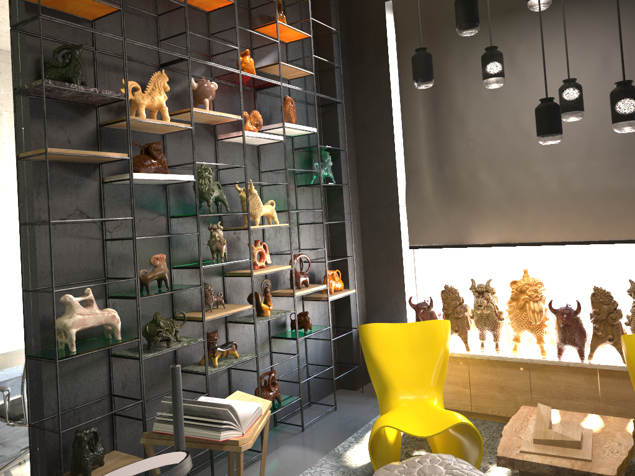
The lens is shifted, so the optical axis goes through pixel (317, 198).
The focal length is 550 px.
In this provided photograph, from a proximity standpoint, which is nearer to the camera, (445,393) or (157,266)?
(157,266)

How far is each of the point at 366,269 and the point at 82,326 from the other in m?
3.12

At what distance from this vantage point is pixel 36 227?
287 cm

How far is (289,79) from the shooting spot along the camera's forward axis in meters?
4.92

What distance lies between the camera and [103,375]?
3.14m

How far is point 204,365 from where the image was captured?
3637 mm

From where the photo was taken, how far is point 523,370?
4.06 meters

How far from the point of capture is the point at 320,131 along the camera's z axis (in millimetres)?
5319

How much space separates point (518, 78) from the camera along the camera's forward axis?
15.3ft

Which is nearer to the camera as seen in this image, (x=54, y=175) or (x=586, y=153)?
(x=54, y=175)

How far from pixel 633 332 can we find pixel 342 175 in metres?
2.69

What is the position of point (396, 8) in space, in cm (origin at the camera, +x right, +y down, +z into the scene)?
(76, -182, 526)

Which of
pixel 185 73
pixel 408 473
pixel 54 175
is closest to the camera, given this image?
pixel 408 473

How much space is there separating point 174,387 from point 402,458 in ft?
10.4

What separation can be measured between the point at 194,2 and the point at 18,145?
1.67m

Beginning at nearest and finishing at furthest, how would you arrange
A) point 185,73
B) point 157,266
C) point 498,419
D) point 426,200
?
1. point 157,266
2. point 185,73
3. point 498,419
4. point 426,200

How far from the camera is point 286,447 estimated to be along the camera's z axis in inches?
158

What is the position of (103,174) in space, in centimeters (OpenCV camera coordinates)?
(-126, -14, 324)

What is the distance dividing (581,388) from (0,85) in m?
4.11

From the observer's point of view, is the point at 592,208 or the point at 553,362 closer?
the point at 553,362

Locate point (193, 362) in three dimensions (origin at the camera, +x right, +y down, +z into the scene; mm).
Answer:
(-843, 1117, 3720)

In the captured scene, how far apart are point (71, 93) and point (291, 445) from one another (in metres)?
2.85

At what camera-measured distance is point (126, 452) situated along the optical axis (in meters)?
3.23
